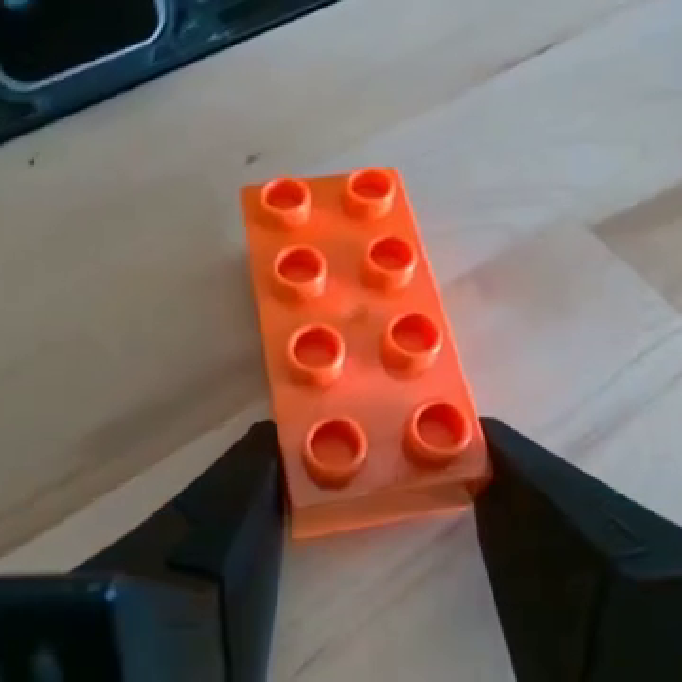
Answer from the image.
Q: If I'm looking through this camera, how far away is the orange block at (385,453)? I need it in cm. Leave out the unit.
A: 9.2
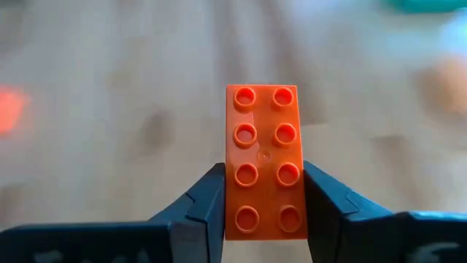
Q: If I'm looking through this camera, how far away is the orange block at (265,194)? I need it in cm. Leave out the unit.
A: 8.9
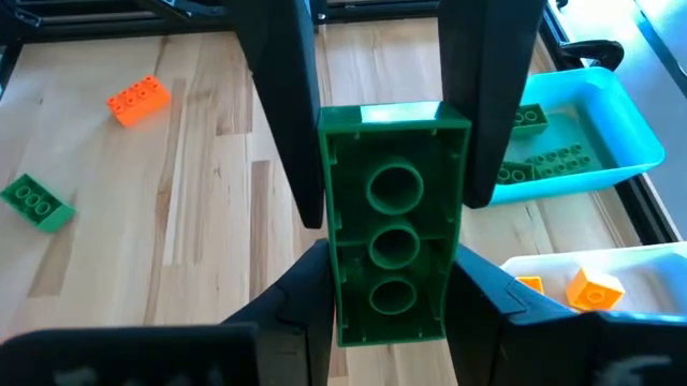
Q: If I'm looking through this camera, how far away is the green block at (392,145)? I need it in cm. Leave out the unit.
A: 7.9
